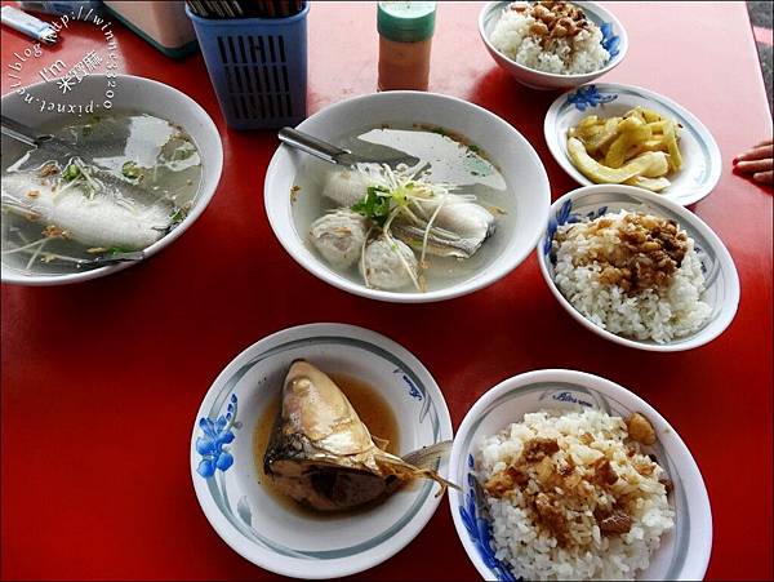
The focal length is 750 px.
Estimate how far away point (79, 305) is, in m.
0.430
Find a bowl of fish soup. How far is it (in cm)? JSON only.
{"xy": [419, 200], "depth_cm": 47.8}
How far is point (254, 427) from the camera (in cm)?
39.3
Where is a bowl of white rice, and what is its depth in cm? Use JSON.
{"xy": [637, 267], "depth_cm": 43.8}
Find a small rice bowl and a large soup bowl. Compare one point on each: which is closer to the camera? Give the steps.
Small rice bowl: at (615, 301), depth ≈ 43.1 cm
Large soup bowl: at (409, 115), depth ≈ 49.7 cm
Compare the depths: 43.1 < 49.7
Answer: small rice bowl
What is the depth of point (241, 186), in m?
0.504
